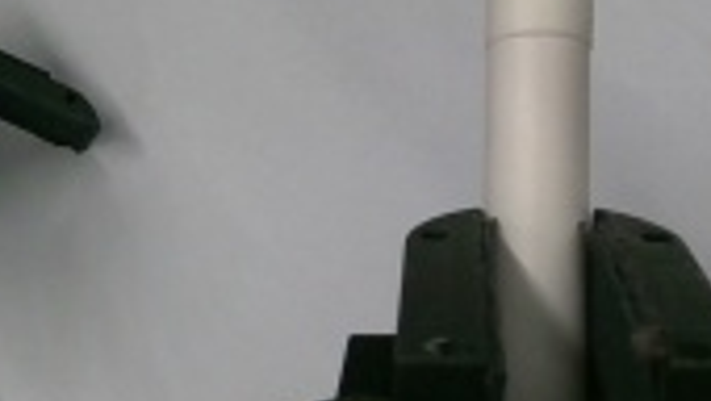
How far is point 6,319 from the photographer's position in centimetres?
26.3

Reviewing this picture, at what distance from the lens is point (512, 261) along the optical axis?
0.330ft

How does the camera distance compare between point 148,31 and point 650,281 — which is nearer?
point 650,281

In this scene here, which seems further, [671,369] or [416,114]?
[416,114]

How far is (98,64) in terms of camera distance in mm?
299

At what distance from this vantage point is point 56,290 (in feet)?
0.865

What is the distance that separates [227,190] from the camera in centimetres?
26.6

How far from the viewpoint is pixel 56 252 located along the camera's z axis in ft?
0.884

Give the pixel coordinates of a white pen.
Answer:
(537, 31)

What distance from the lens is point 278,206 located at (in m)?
0.259

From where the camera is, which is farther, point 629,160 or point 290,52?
point 290,52

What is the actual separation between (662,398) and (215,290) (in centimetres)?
19.1

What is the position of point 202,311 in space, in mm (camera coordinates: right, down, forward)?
(-40, 30, 250)

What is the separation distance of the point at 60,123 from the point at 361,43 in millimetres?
91

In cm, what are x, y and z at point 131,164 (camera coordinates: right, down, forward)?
(-6.5, -1.0, 27.8)

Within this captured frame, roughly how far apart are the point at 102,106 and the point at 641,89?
16.3 centimetres

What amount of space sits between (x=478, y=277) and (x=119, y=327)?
7.21 inches

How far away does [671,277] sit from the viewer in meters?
0.086
